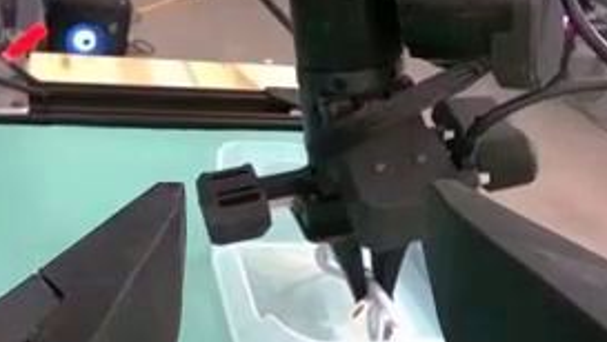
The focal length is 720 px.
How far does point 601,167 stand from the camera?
273.8cm

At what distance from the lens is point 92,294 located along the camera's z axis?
2.69 inches

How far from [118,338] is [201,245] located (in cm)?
44.1

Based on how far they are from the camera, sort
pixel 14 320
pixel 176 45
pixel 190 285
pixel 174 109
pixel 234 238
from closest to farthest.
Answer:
pixel 14 320
pixel 234 238
pixel 190 285
pixel 174 109
pixel 176 45

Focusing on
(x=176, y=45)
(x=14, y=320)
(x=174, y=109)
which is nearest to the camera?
(x=14, y=320)

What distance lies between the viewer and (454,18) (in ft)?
1.051

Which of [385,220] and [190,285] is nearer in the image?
[385,220]

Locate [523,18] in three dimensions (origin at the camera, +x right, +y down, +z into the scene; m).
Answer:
(0.092, -0.065, 0.304)

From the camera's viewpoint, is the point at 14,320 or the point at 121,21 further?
the point at 121,21

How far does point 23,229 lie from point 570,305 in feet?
1.473

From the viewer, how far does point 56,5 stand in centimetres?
180.3

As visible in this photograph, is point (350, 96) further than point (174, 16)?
No

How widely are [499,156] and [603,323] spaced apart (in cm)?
29.7

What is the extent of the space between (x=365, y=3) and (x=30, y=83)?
0.387 m

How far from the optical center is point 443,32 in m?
0.325

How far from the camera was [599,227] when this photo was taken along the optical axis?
7.717 feet

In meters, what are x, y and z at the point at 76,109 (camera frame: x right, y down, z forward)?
(-0.198, -0.054, 0.613)

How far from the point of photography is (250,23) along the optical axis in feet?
10.744

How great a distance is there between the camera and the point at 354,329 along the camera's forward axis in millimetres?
459

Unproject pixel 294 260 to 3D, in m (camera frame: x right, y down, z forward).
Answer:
(-0.007, 0.060, 0.502)

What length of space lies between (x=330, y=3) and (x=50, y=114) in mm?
340

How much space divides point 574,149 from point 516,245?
2920mm

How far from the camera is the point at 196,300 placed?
45.3cm
